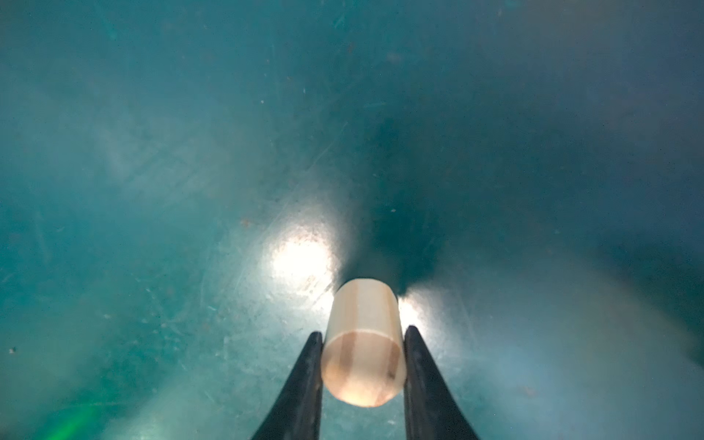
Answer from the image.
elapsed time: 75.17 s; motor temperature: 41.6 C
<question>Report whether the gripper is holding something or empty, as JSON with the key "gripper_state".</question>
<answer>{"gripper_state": "holding something"}</answer>
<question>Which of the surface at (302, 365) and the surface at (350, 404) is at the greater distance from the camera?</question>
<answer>the surface at (350, 404)</answer>
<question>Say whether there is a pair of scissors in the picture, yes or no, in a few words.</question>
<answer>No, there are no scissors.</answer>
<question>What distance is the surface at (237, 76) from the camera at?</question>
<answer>0.09 m</answer>
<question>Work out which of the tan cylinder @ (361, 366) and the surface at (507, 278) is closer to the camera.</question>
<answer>the tan cylinder @ (361, 366)</answer>
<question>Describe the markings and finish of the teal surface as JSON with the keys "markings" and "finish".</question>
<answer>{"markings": "scratches and small specks", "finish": "shiny"}</answer>
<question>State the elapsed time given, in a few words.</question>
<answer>75.17 s</answer>
